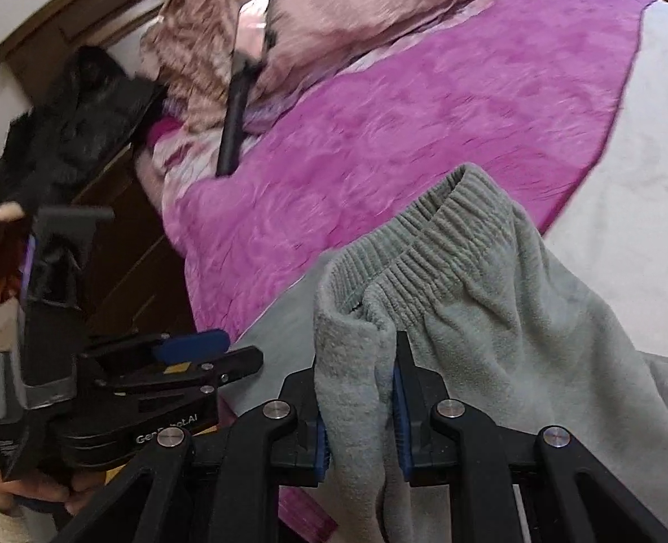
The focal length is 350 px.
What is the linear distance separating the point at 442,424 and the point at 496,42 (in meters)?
0.625

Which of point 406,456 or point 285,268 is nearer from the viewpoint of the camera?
point 406,456

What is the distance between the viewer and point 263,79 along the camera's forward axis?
0.464m

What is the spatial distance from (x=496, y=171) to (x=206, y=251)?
0.926 ft

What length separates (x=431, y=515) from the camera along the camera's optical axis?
0.384ft

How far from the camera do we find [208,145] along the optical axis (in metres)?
0.470

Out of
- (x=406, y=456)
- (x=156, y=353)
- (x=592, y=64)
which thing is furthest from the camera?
(x=592, y=64)

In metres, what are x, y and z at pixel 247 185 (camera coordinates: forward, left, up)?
(0.359, 0.094, 0.092)

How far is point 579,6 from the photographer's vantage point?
0.502 m

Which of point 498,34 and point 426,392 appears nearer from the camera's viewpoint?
point 426,392

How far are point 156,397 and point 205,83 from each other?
0.573 m

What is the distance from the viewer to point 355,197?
12.21 inches

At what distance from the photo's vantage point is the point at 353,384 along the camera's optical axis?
88 millimetres

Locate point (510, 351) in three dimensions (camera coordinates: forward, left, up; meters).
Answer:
(0.125, -0.071, -0.033)

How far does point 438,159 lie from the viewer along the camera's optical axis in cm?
30.4

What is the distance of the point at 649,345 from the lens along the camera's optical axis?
145 millimetres

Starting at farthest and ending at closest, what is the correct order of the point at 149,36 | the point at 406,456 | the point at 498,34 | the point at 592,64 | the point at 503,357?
the point at 149,36, the point at 498,34, the point at 592,64, the point at 503,357, the point at 406,456

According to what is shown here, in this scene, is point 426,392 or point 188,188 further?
point 188,188

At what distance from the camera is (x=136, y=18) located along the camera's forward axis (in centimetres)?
63.3

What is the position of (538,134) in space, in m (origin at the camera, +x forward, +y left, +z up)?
(0.289, -0.207, 0.140)

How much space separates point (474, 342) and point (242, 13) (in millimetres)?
624

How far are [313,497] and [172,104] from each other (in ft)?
2.364

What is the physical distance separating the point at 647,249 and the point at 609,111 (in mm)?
217
